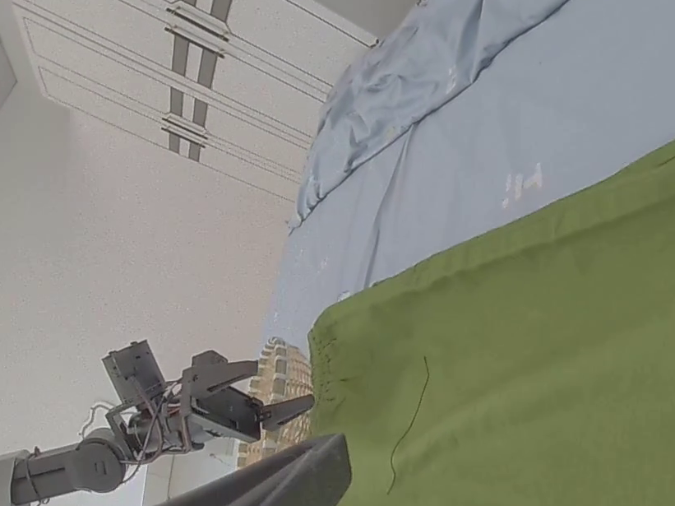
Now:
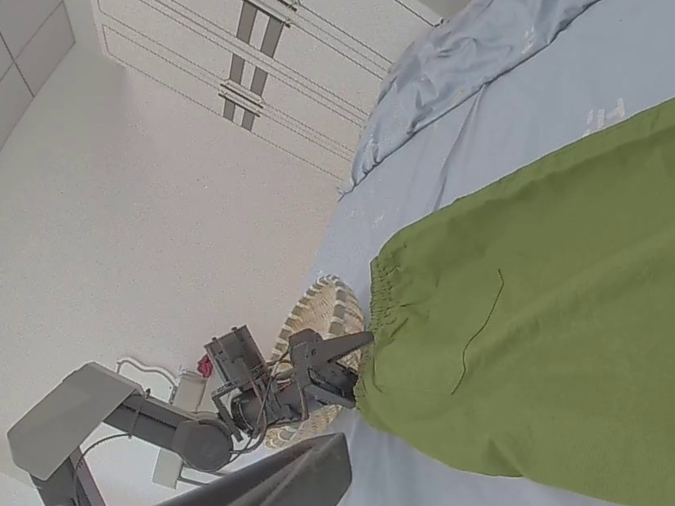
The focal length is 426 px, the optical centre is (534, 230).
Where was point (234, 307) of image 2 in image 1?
[201, 341]
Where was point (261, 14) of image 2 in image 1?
[194, 46]
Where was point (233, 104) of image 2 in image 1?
[178, 137]
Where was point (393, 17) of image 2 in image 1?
[327, 41]
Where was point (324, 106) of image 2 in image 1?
[268, 133]
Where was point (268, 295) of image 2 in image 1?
[234, 326]
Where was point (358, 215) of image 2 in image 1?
[306, 257]
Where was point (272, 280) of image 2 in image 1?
[236, 310]
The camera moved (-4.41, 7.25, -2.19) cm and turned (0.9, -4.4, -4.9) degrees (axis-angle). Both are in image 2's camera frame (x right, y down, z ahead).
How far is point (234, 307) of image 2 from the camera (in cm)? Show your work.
In image 1: (201, 341)
Lens distortion: too large to triangulate
Estimated depth ≈ 259.7 cm
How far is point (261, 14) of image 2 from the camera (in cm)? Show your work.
In image 1: (194, 46)
Lens distortion: too large to triangulate
Estimated depth ≈ 132.8 cm
